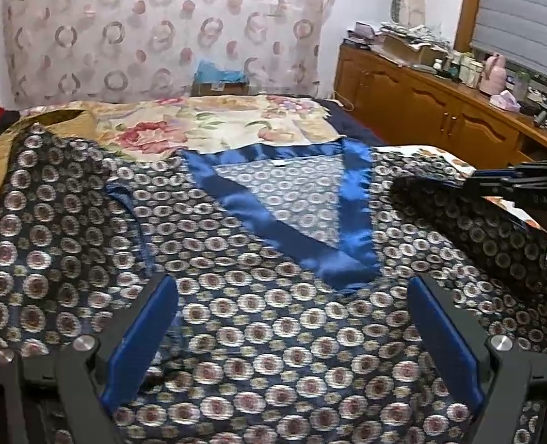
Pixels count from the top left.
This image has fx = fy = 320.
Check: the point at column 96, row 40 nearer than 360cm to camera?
yes
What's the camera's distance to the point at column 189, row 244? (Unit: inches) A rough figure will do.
10in
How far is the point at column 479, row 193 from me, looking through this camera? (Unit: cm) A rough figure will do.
25cm
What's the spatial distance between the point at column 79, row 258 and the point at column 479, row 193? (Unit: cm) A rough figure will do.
33cm
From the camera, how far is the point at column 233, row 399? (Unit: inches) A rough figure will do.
6in
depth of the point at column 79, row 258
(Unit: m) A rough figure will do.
0.19m
